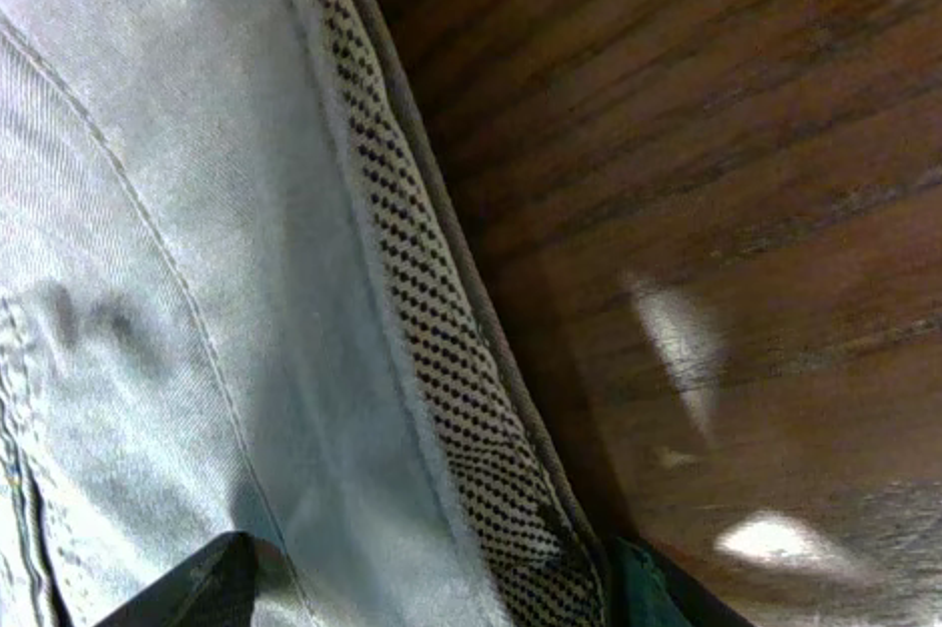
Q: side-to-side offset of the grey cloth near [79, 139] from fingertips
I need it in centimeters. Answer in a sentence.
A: The lateral move that lines the hand up with the grey cloth near [79, 139] is 4.9 cm to the left.
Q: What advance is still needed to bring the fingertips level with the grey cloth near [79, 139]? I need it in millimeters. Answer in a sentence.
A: The grey cloth near [79, 139] lies ahead of the gripper tips, along the gripper axis, by 20 mm.
